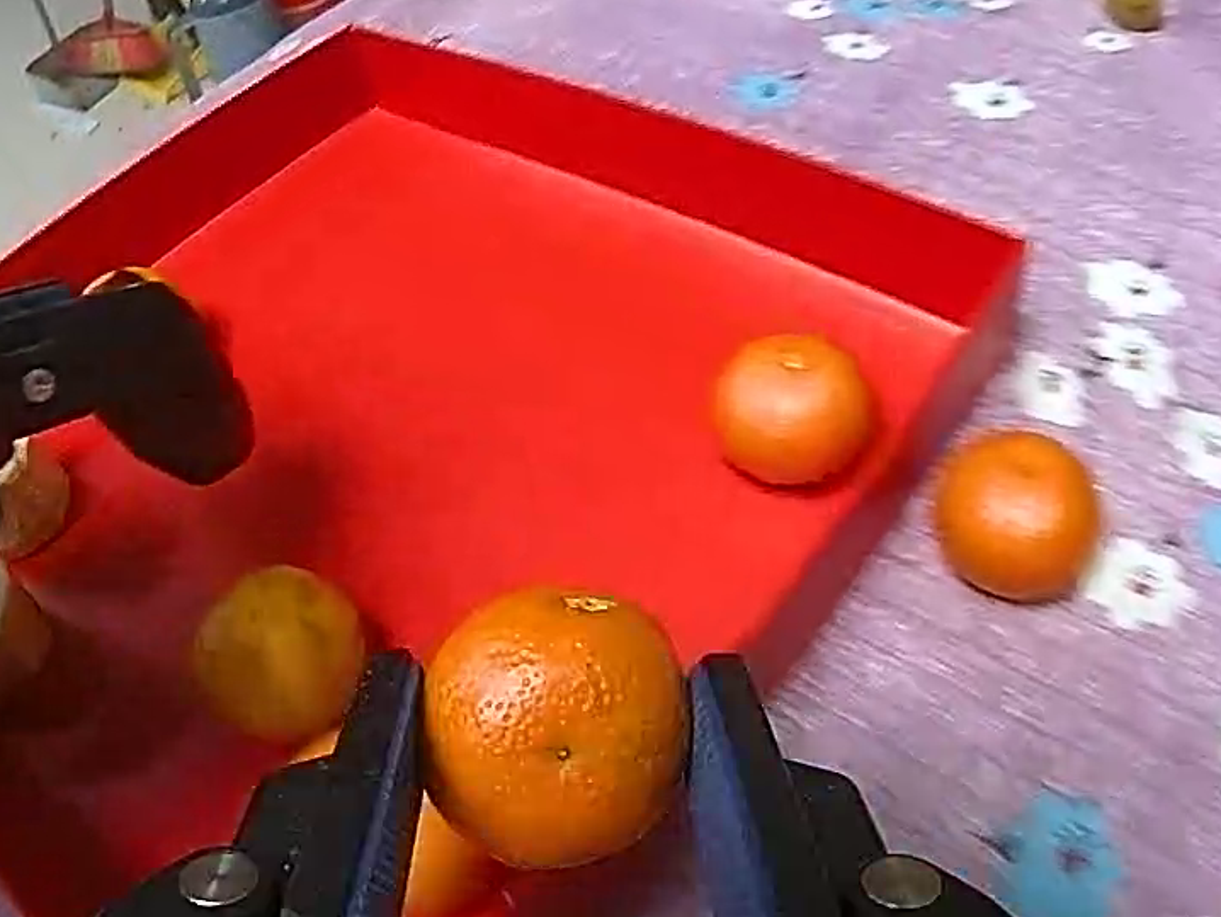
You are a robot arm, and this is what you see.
Looking at the image, the tangerine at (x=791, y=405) is positioned relative to the orange at (x=555, y=696) in this vertical direction: up.
The way the red tray at (x=478, y=290) must go, vertically in the frame, to land at the orange at (x=555, y=696) is down.
compared to the red tray at (x=478, y=290), the tangerine is more to the right in this shot.
Moving the orange at (x=555, y=696) over to the tangerine requires a horizontal shift in the frame to the right.
the depth move for the orange at (x=555, y=696) to reach the tangerine, relative to the camera, is farther
